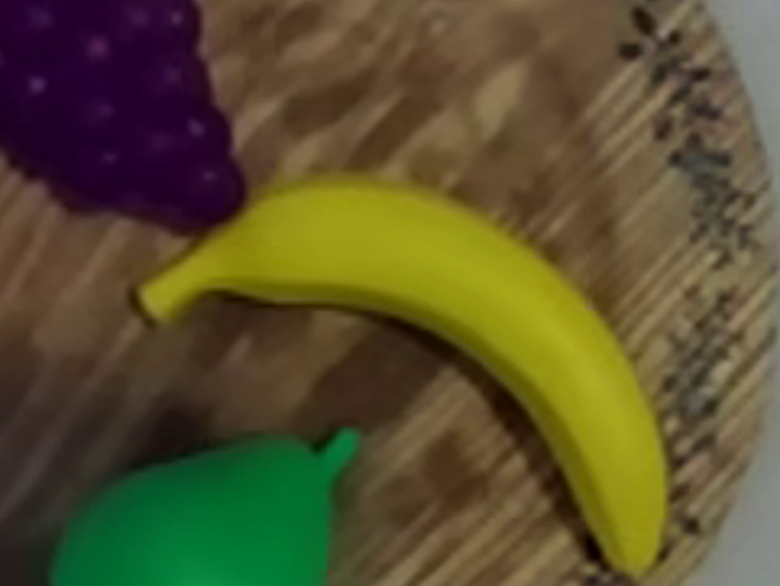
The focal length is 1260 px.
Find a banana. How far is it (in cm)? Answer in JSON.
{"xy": [344, 244], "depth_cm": 34.0}
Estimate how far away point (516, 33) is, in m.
0.372
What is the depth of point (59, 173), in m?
0.334
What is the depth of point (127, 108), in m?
0.321
